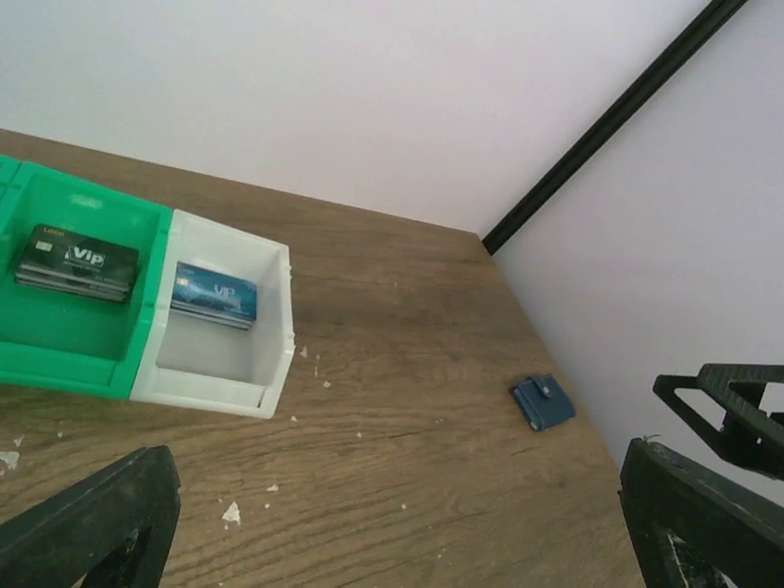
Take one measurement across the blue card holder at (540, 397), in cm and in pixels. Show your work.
Physical span ≈ 7.8 cm
Opposite edges: (529, 377), (556, 423)
Span in the image = √((556 − 529)² + (423 − 377)²) = 53 px
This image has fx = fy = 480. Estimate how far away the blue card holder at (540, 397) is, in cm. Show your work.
Depth = focal length × physical span ÷ span in the image = 480 × 7.8 ÷ 53 = 70.6 cm
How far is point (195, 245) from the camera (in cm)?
49.4
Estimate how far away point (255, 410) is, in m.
0.43
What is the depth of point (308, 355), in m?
0.55
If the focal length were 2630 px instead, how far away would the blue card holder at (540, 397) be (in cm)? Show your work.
Depth = focal length × physical span ÷ span in the image = 2630 × 7.8 ÷ 53 = 387.1 cm
